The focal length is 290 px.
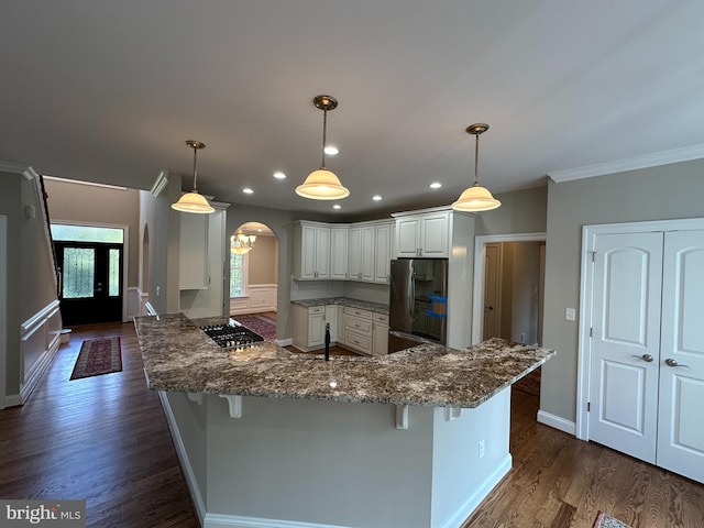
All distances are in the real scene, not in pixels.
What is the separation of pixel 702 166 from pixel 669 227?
49cm

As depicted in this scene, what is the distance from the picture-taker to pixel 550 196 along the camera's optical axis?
3.07 m

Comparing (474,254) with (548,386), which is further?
(474,254)

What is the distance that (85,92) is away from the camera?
168 cm

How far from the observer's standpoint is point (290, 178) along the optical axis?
337 centimetres

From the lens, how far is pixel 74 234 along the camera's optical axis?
6.95 meters

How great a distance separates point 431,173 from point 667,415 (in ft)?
9.50

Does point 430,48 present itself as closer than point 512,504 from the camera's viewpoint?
Yes

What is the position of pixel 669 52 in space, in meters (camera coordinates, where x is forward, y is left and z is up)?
(1.28, -1.39, 0.93)

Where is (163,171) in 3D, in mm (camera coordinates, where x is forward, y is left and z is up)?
(3154, 2035, 1003)

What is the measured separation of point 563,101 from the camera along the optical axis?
1672 millimetres

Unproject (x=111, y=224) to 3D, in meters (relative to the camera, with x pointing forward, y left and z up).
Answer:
(7.33, 6.03, 0.98)

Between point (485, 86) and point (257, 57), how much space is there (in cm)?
116

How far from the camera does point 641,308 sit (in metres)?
2.54

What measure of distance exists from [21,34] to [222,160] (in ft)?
5.11

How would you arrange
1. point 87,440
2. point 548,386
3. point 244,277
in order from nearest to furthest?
1. point 87,440
2. point 548,386
3. point 244,277

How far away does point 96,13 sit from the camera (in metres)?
1.13

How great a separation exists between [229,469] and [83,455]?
1755 mm

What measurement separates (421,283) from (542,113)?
2.52 m

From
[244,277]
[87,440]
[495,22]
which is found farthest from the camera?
[244,277]

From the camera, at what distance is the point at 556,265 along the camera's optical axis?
3.04 meters

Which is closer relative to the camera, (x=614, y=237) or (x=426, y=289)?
(x=614, y=237)

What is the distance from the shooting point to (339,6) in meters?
1.09
